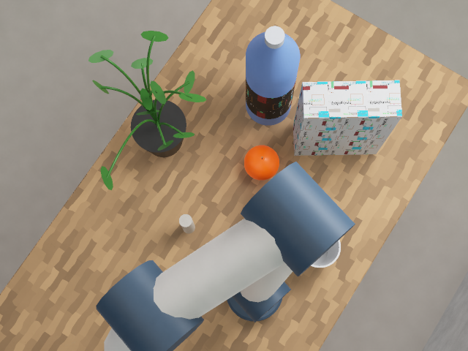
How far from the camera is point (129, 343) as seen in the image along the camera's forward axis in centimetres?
71.1

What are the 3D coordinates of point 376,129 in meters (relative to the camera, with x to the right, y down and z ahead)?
(0.239, -0.076, 1.171)

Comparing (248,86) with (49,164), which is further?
(49,164)

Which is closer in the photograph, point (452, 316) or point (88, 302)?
point (88, 302)

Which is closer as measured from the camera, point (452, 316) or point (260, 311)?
point (260, 311)

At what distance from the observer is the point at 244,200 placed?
4.298ft

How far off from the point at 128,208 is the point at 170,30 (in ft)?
3.90

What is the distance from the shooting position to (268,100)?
120.4cm

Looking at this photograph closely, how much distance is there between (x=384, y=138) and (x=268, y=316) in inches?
14.68

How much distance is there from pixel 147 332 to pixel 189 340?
573 mm

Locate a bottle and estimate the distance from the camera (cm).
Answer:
(270, 76), 110.9 cm

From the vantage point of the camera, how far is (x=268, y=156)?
1268 mm

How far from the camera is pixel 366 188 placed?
1312 mm

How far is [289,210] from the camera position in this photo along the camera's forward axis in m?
0.66

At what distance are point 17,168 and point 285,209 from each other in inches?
69.47

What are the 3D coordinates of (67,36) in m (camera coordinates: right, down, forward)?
(-0.561, -0.468, 2.362)

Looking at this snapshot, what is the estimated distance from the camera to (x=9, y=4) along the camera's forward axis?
2.39 meters

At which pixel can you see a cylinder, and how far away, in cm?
(186, 224), 122.4 cm

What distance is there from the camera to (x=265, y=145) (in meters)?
1.29
